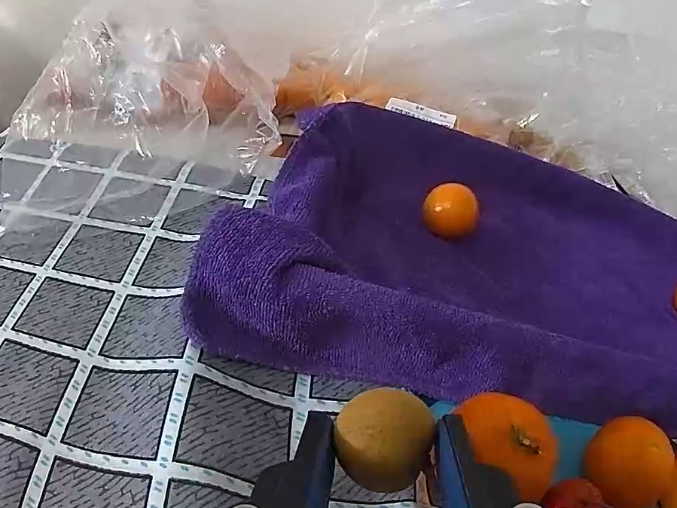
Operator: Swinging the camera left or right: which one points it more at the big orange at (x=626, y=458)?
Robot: right
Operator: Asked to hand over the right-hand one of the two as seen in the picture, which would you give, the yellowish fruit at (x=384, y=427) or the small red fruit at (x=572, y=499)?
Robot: the small red fruit
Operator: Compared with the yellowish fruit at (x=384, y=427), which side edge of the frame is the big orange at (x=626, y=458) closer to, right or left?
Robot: right
